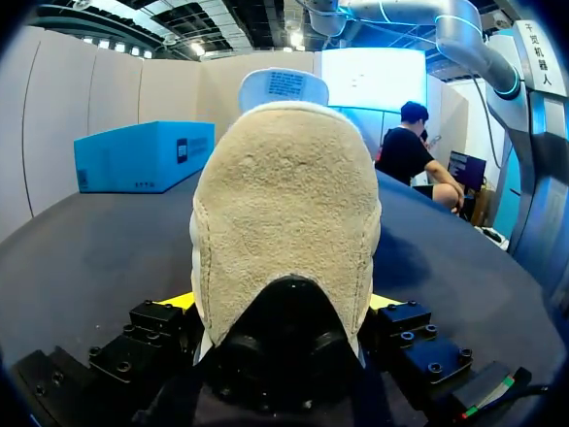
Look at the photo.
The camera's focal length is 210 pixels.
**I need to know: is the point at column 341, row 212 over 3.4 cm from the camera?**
Yes.

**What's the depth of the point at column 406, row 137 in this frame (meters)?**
1.052

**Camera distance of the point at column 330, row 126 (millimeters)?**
64

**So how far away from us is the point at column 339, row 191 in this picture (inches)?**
2.6

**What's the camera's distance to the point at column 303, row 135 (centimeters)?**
6.2

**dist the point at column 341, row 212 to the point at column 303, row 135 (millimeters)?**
28

